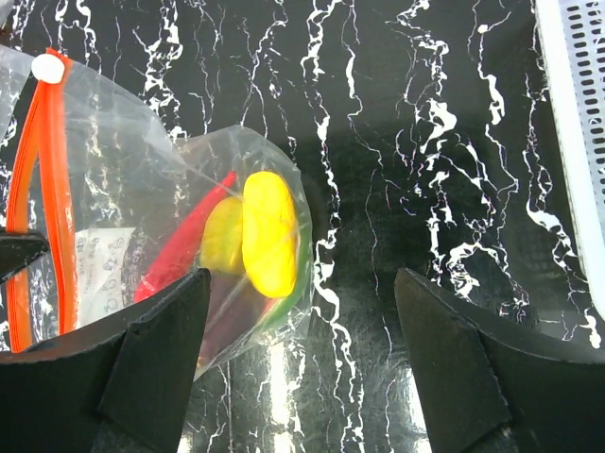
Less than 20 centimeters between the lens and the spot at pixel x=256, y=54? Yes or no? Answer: no
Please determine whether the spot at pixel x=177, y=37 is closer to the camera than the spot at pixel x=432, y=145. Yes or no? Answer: no
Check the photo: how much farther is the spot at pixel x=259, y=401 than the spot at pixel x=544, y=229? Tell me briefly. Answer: 6 centimeters, approximately.
